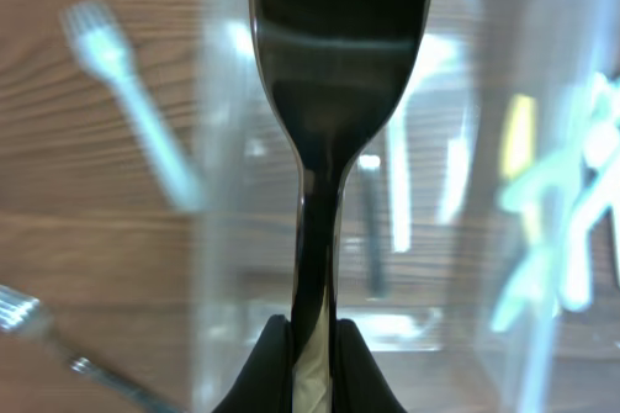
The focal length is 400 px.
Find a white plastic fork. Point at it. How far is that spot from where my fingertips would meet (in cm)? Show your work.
Where the fingertips would meet: pixel (312, 333), depth ≈ 9.5 cm
White plastic fork: pixel (123, 86), depth ≈ 27.6 cm
Ahead = object depth − fingertip depth = 27.6 − 9.5 = 18.1 cm
Right of the fingertips ≈ -13.3 cm
Down from the fingertips ≈ -10.7 cm
Distance = √(ahead² + right² + down²) = √(18.1² + (-13.3)² + (-10.7)²) = 24.9 cm
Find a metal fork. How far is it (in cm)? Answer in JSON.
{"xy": [21, 314], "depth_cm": 30.1}
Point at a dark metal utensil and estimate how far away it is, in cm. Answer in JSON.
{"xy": [328, 43], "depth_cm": 9.8}
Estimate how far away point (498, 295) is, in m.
0.319
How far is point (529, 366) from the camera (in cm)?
33.1
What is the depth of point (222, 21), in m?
0.276
